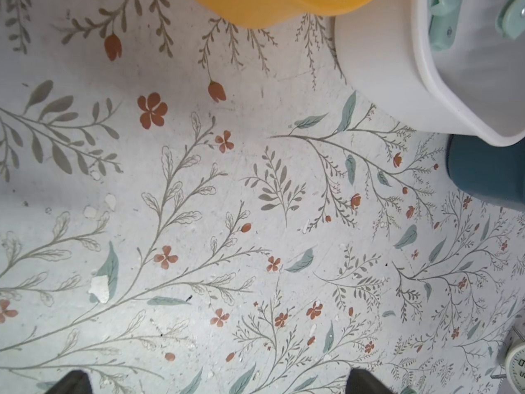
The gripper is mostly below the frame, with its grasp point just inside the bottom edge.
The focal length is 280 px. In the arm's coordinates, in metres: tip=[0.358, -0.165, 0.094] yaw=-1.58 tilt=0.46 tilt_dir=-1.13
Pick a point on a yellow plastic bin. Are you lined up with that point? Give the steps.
Yellow plastic bin: at (257, 6)
Going straight down, the gripper lands at: (167, 278)
Error right in the image ≈ 0.038 m
Error up in the image ≈ 0.128 m
Image right, in the arm's axes = (cos(yaw), sin(yaw)) = (cos(-1.58), sin(-1.58)) = (-0.009, -1.000)
Image up, in the arm's axes = (-sin(yaw), cos(yaw)) = (1.000, -0.009)
Move = error right × image right + error up × image up = 0.038 × (-0.009, -1.000) + 0.128 × (1.000, -0.009) = (0.128, -0.039) m
Goal = tip + move = (0.358, -0.165) + (0.128, -0.039) = (0.486, -0.204) m
Distance to move = √(0.128² + (-0.039)²) = 0.134 m
Lined up (within 0.02 m)? 0.134 ≥ 0.02, so no
